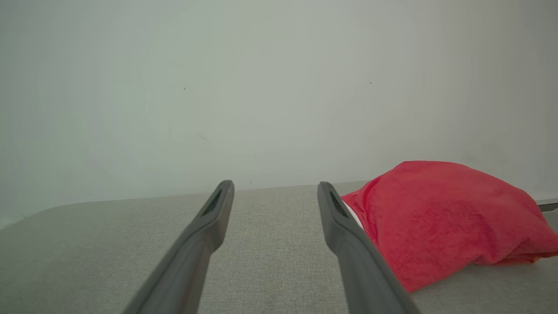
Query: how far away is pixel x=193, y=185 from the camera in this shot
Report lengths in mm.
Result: That's 788 mm.
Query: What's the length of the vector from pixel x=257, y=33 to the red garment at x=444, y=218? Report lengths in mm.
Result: Looks like 634 mm.
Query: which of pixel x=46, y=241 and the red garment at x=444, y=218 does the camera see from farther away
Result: Pixel x=46, y=241 is the farther one.
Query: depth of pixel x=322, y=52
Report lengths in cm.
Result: Depth: 61.7 cm.
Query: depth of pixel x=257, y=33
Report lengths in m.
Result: Roughly 0.607 m.
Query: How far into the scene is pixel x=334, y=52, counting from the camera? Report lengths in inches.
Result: Pixel x=334, y=52 sits about 24.2 in away.
